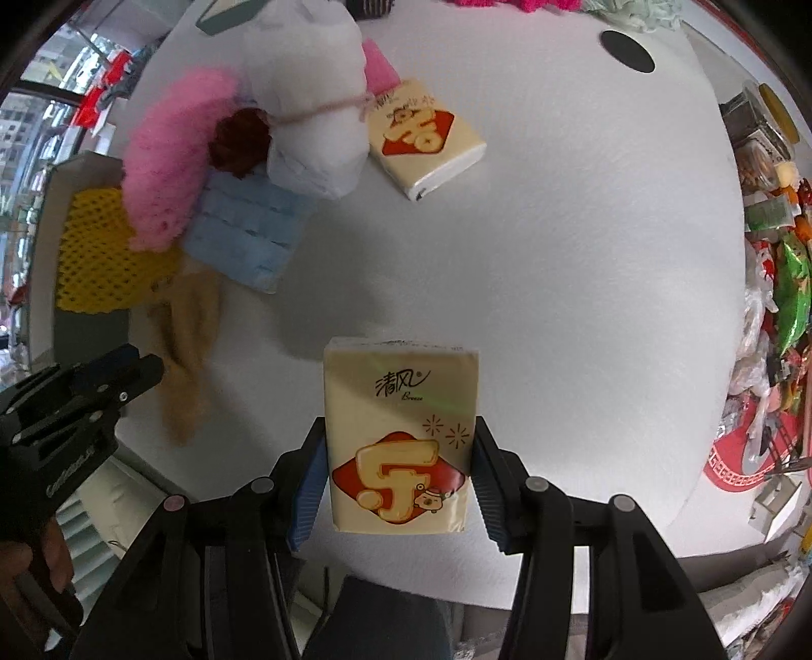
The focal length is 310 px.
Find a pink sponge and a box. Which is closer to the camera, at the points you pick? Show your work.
Pink sponge: pixel (167, 152), depth ≈ 14.3 cm
Box: pixel (399, 402), depth ≈ 10.1 cm
Compare the depths: 10.1 < 14.3
Answer: box
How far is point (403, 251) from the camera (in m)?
0.178
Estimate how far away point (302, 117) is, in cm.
10.8
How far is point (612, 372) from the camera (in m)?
0.161
